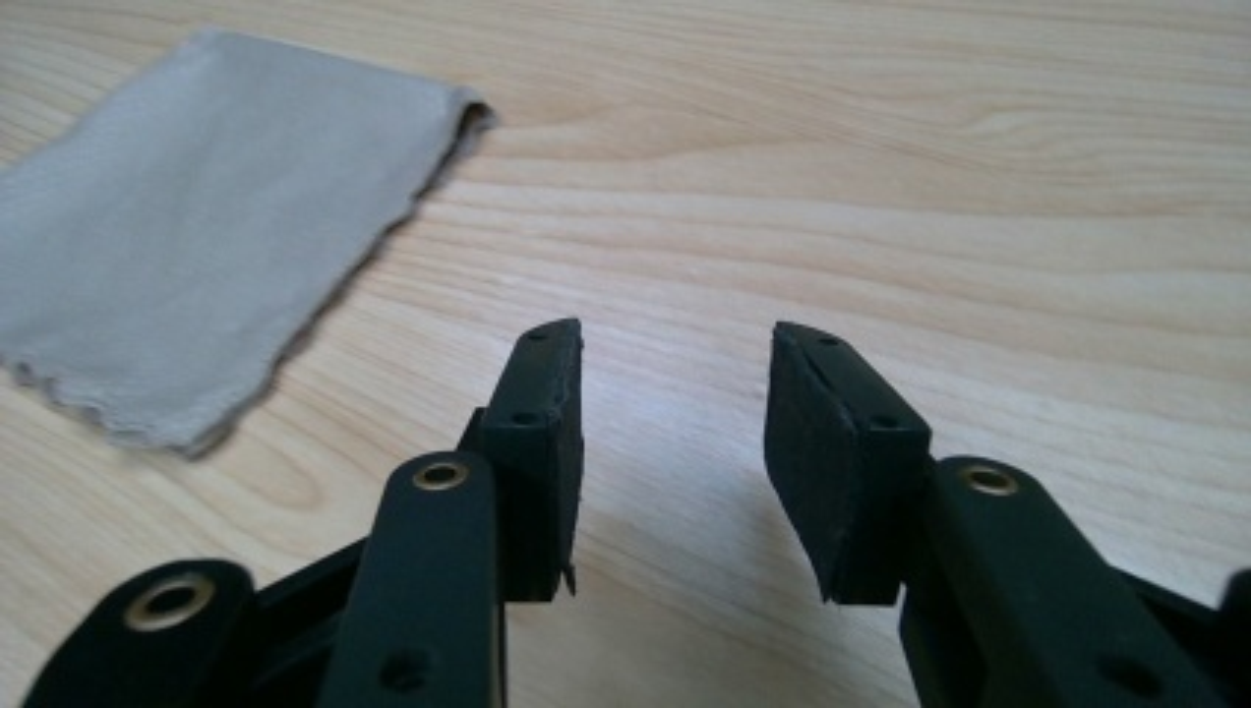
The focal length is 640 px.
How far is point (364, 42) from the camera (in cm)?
22.3
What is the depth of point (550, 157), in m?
0.18
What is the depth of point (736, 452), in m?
0.12
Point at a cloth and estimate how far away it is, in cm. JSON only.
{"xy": [208, 234], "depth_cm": 17.5}
